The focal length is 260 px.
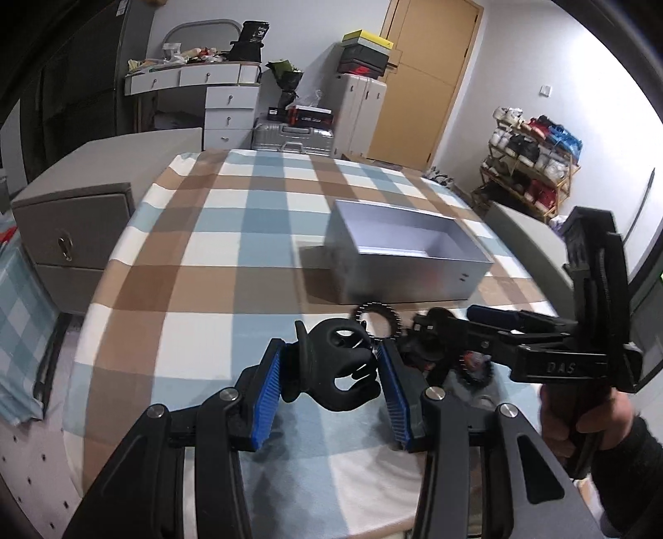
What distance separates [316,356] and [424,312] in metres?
0.192

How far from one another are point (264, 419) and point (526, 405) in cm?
28.4

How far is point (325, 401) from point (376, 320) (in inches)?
5.88

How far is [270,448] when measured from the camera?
0.462 ft

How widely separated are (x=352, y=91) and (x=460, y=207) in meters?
1.272

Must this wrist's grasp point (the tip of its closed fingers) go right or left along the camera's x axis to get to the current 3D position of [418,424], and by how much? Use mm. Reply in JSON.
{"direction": "right", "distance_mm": 27}

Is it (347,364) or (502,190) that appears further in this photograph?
(502,190)

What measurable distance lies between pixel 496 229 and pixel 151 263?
70.8cm

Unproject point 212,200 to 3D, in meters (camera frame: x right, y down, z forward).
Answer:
(-0.178, -0.123, 0.337)

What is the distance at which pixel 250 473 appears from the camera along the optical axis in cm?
12.5

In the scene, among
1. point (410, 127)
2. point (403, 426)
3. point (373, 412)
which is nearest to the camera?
point (403, 426)

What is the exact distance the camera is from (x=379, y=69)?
4.196ft

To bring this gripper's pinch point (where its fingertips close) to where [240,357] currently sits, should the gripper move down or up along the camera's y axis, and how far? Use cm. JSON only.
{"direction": "down", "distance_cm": 2.3}

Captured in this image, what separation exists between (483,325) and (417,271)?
10.6 cm

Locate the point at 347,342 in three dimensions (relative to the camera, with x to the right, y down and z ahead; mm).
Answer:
(7, 29, 123)

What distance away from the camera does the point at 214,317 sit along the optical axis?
0.672 ft

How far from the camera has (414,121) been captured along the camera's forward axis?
1.963m

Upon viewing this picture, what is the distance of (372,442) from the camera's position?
0.158 m

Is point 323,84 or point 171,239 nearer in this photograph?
point 171,239

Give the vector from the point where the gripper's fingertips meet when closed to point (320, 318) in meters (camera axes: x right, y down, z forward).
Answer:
(-0.010, -0.003, 0.101)

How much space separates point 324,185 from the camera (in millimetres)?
453

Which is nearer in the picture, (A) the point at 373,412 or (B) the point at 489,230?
(A) the point at 373,412

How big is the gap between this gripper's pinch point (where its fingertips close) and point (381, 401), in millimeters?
88

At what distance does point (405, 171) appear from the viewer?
7.191 feet

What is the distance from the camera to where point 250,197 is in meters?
0.364

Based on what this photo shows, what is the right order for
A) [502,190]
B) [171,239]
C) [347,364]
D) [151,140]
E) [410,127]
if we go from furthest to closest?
[410,127]
[502,190]
[151,140]
[171,239]
[347,364]

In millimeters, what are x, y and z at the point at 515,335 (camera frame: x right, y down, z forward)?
(109, 31, 121)
